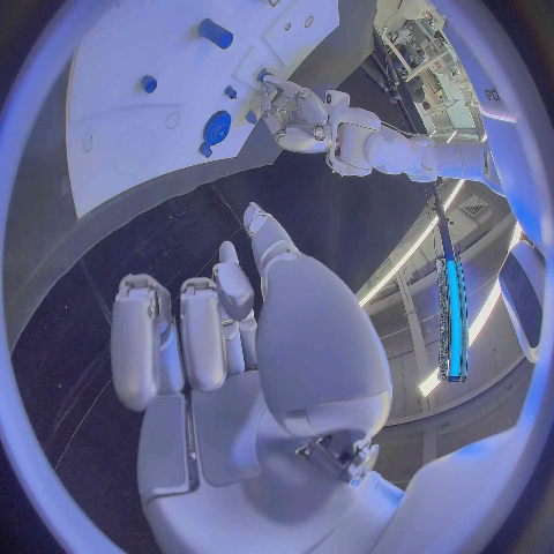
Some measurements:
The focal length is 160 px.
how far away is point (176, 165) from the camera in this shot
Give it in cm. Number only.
23.1
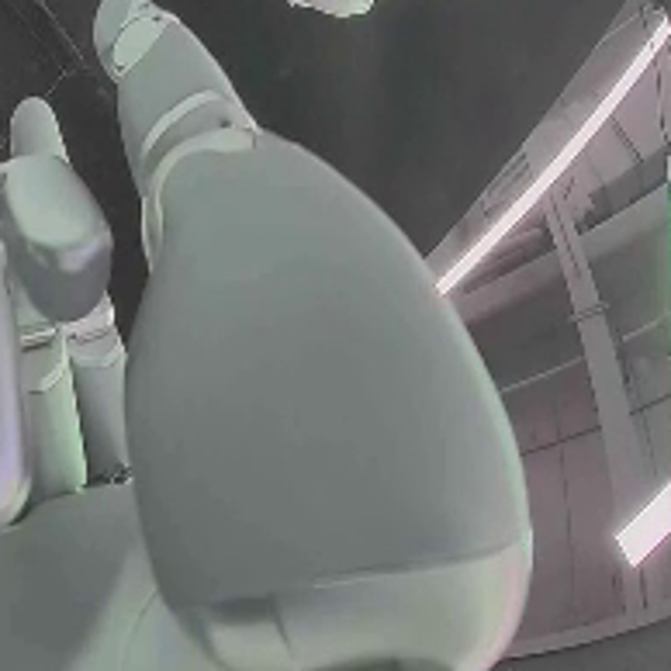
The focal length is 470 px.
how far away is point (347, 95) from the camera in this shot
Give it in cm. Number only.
111.8
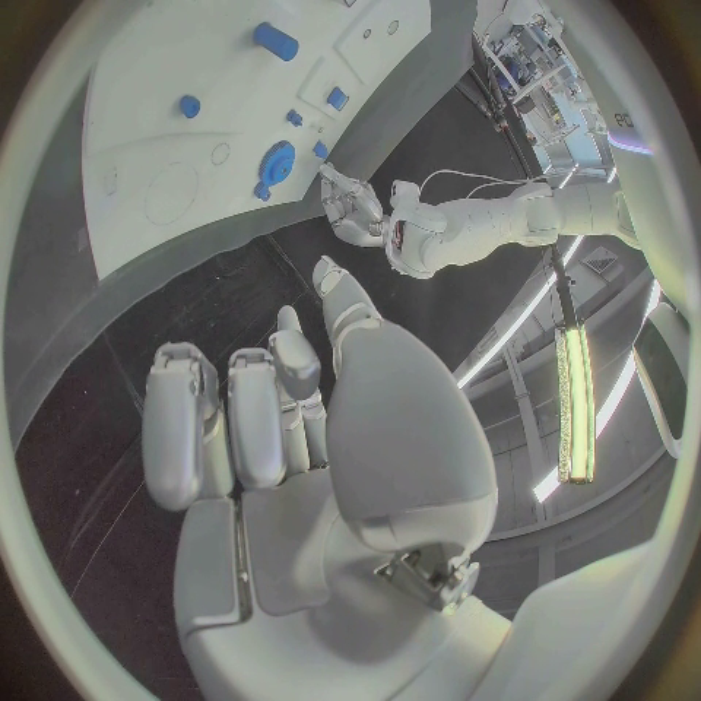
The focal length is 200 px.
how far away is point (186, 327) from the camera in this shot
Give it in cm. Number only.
59.9
